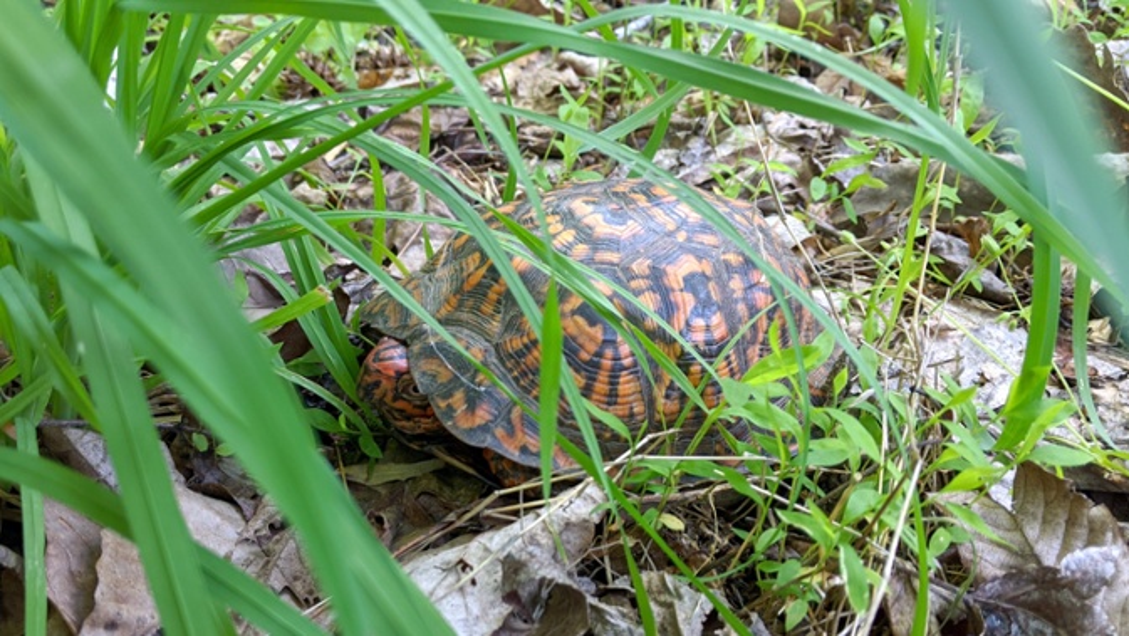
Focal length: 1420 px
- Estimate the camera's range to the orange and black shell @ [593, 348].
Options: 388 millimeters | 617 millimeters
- 388 millimeters
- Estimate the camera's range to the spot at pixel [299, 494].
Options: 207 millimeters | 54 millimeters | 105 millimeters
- 207 millimeters
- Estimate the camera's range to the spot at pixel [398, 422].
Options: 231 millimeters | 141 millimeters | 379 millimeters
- 379 millimeters
